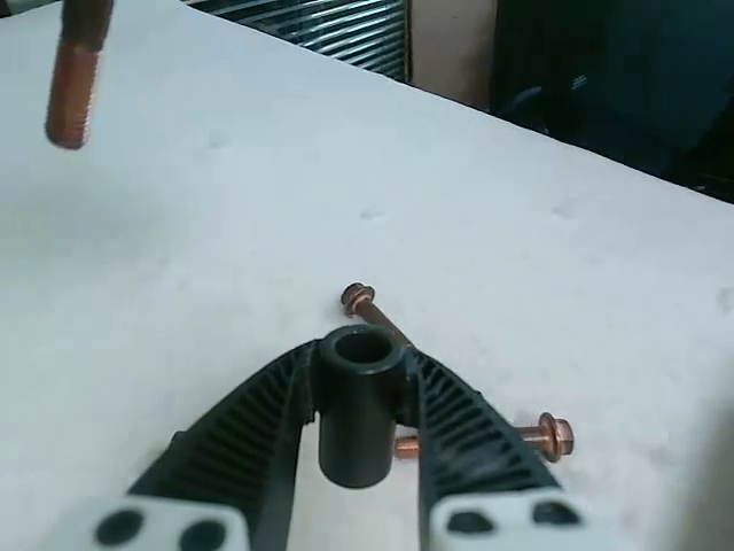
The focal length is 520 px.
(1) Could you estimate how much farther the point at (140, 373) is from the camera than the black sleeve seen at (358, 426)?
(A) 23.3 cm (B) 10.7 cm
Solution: (B)
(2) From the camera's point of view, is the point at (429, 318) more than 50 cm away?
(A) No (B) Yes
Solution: (A)
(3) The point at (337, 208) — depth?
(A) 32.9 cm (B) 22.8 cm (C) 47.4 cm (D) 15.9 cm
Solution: (A)
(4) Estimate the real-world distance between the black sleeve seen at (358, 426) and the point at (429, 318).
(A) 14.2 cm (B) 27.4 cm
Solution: (A)
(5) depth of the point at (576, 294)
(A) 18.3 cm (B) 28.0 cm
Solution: (B)
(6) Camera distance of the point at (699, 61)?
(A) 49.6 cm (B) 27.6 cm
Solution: (A)
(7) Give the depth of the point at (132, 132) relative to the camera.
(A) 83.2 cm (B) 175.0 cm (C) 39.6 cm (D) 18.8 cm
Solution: (C)
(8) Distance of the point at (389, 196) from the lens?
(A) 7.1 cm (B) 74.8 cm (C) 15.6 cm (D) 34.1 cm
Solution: (D)
